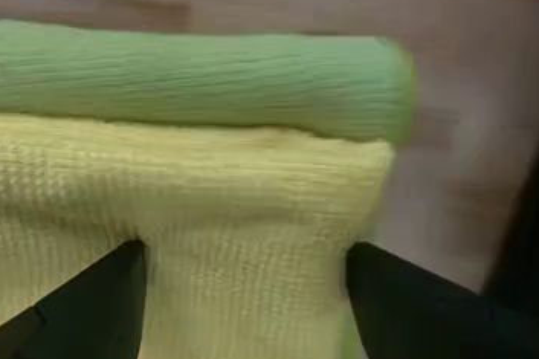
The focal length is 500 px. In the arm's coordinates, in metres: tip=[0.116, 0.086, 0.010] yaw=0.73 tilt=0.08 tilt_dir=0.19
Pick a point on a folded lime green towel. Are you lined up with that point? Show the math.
Folded lime green towel: pixel (32, 74)
Spot straight below the gripper: (262, 264)
Gap right in the image ≈ -0.047 m
Gap up in the image ≈ 0.041 m
Image right, in the arm's axes = (cos(yaw), sin(yaw)) = (cos(0.73), sin(0.73)) = (0.745, 0.667)
Image up, in the arm's axes = (-sin(yaw), cos(yaw)) = (-0.667, 0.745)
Move = gap right × image right + gap up × image up = -0.047 × (0.745, 0.667) + 0.041 × (-0.667, 0.745) = (-0.062, -0.001) m
New position = tip + move = (0.116, 0.086) + (-0.062, -0.001) = (0.054, 0.085) m
Length of the move = √((-0.062)² + (-0.001)²) = 0.062 m
Lined up (within 0.02 m)? 0.062 ≥ 0.02, so no
